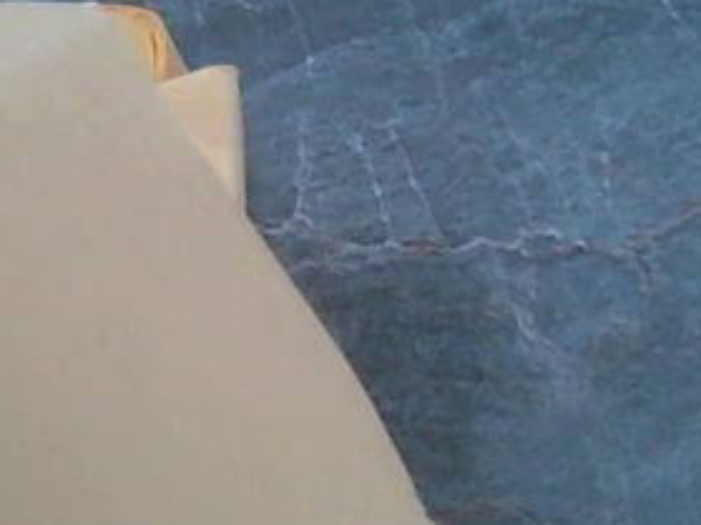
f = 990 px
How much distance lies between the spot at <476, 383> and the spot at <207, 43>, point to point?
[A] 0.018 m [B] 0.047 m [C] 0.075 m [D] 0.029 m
B
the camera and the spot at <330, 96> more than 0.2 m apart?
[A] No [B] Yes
A
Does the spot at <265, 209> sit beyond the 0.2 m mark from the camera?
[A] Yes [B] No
B
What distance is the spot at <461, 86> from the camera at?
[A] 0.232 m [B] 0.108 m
B
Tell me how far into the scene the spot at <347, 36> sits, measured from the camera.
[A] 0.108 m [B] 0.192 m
A
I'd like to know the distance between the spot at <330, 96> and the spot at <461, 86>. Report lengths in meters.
0.014 m.
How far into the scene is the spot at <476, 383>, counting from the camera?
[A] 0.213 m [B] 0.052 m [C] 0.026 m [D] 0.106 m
D
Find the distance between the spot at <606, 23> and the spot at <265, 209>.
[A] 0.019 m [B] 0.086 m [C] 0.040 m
C
